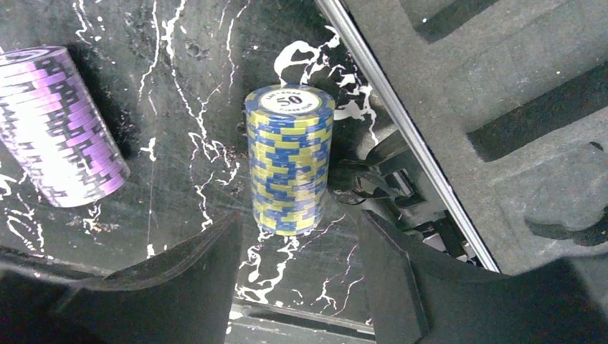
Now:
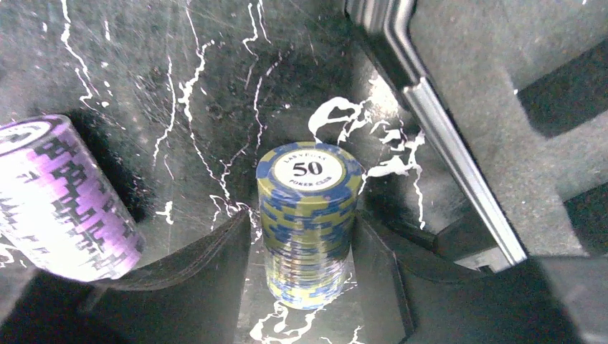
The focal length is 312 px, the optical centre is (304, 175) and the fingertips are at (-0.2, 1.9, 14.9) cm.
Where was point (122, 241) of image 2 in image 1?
[107, 163]
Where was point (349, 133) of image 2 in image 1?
[310, 76]
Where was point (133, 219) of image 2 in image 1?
[120, 153]
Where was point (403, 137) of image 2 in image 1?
[357, 81]
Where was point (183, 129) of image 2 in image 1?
[165, 66]
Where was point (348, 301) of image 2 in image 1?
[315, 250]
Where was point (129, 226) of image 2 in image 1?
[115, 153]
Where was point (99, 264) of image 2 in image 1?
[86, 180]
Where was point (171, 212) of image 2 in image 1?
[154, 148]
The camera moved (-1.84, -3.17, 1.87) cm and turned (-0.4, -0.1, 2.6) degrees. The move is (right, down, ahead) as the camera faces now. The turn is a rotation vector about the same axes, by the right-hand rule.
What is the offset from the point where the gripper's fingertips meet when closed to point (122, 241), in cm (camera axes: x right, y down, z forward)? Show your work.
In image 1: (107, 163)
Lens distortion: small
Corrected for the turn = (107, 163) rotated by (0.4, 0.1, -2.6) degrees = (107, 170)
Shift in y = 170 - 241 = -71 px
Pixels from centre = 170 - 175 = -5 px
Depth = (focal length * move down - pixels from centre * move ahead) / shift = (312 * (-3.17) - (-5) * 1.87) / (-71) = (-989.04 - (-9.35)) / (-71) = -979.69 / (-71) = 13.8 cm
Right of the camera ~ -8.2 cm
Down from the camera ~ 3.0 cm
From the fingertips = (right, down, depth) - fingertips = (-8.2, 3.0, 13.8) - (-0.2, 1.9, 14.9) = (-8.0, 1.1, -1.1) cm
Between the fingers? no
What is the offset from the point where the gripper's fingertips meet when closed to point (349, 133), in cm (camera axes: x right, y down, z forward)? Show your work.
In image 1: (310, 76)
Lens distortion: small
Corrected for the turn = (310, 76) rotated by (0.4, 0.1, -2.6) degrees = (306, 73)
Shift in y = 73 - 133 = -60 px
Pixels from centre = 73 - 175 = -102 px
Depth = (focal length * move down - pixels from centre * move ahead) / shift = (312 * (-3.17) - (-102) * 1.87) / (-60) = (-989.04 - (-190.74)) / (-60) = -798.3 / (-60) = 13.3 cm
Right of the camera = (x - centre x) * depth / focal length = (349 - 304) * 13.3 / 312 = 1.9 cm
Down from the camera = (y - centre y) * depth / focal length = (133 - 175) * 13.3 / 312 = -1.8 cm
From the fingertips = (right, down, depth) - fingertips = (1.9, -1.8, 13.3) - (-0.2, 1.9, 14.9) = (2.1, -3.7, -1.6) cm
Between the fingers? no
